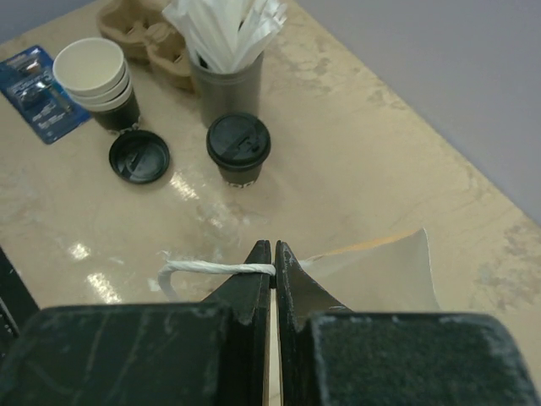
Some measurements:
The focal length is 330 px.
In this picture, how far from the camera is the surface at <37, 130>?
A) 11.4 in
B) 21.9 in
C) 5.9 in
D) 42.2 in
B)

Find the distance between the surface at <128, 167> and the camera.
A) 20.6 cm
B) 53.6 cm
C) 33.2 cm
B)

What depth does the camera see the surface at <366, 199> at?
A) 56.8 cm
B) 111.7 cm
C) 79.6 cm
A)

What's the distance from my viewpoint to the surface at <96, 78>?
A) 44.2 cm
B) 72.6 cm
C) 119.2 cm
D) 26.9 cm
A)

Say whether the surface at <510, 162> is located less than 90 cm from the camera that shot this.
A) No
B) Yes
B)

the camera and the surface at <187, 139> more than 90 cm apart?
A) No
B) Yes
A)

